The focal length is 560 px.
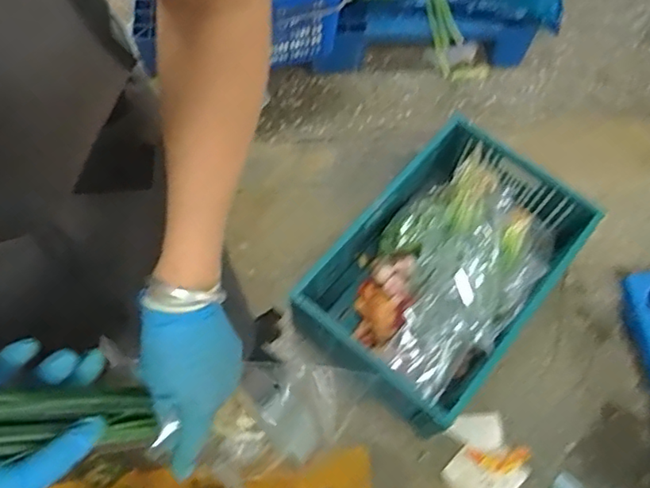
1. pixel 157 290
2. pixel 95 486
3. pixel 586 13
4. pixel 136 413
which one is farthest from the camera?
pixel 586 13

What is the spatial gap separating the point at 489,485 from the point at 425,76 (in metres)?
1.107

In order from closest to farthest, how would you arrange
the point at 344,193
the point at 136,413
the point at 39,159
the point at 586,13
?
the point at 39,159 < the point at 136,413 < the point at 344,193 < the point at 586,13

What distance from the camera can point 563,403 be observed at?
1283 mm

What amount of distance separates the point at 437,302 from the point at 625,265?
60.3cm

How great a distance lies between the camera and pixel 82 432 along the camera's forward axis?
1.215 feet

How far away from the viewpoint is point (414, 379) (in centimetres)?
117.0

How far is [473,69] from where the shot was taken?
1.643 m

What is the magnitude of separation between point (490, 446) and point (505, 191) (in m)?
0.573

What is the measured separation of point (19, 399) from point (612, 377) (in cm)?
128.2

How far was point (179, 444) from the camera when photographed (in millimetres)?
440

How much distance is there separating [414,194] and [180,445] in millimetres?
1033

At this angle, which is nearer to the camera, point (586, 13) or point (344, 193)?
point (344, 193)

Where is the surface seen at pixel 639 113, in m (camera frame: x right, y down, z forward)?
(0.922, -0.383, 1.681)

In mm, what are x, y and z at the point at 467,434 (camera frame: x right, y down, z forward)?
(312, 417, 1246)

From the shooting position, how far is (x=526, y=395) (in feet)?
4.245

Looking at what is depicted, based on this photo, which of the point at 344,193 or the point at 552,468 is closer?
the point at 552,468

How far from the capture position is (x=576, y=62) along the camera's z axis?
1.734 meters

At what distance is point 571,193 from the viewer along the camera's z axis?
1.254m

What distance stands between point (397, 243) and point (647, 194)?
2.739 feet

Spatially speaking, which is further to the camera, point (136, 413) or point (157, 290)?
point (136, 413)

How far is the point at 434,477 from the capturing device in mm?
1227

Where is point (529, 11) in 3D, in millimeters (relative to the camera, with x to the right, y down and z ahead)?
(548, -624, 1524)
